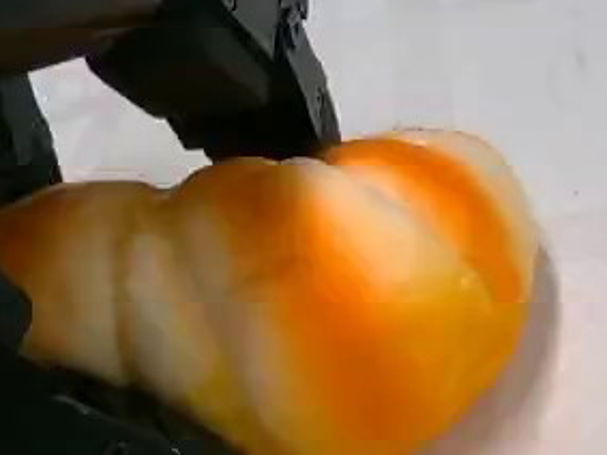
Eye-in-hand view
Please report the distance between the lens and the spot at pixel (x=455, y=277). Measure in m. It's about 0.129 m away.
From this vantage point, how far off is the bread roll at (x=309, y=310)? Measure in m. Estimated at 0.120 m.
What's the range from the camera to the spot at pixel (x=273, y=400)? Measure in m. Roughly 0.119 m.
how far between the spot at pixel (x=560, y=406) and the bread roll at (x=309, y=310)
Measure in m. About 0.046 m.
Not the pixel distance, the real one: how far is the spot at pixel (x=565, y=380) from the spot at pixel (x=455, y=277)? Measure in m. ~0.029 m
I'd like the distance from the camera to the spot at pixel (x=442, y=194). Measure in m. The depth is 0.136 m.
Using depth, how far is the spot at pixel (x=273, y=400) from the spot at pixel (x=106, y=303)? Measure in m. Somewhere around 0.027 m.
